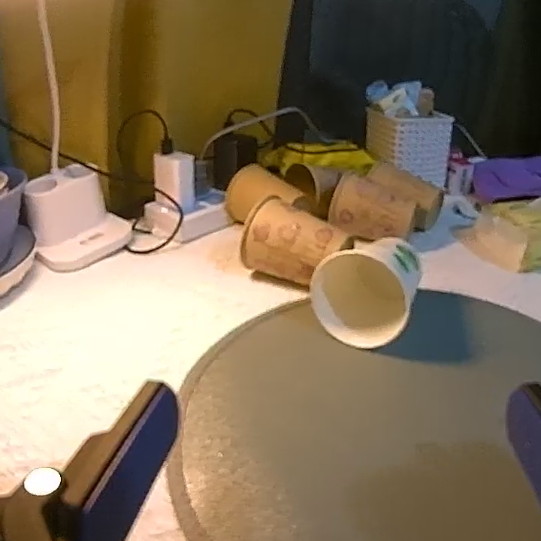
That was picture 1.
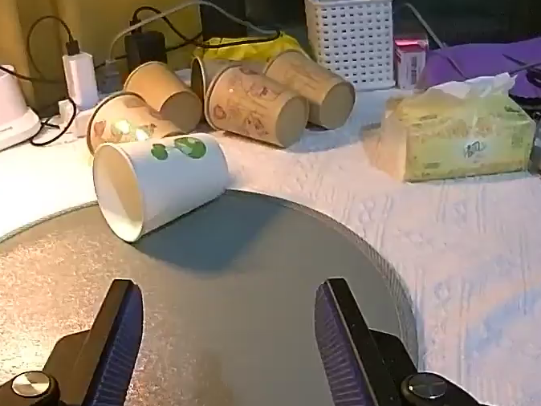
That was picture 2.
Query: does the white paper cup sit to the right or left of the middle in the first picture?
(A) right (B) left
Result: A
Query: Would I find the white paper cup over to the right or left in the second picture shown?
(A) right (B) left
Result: B
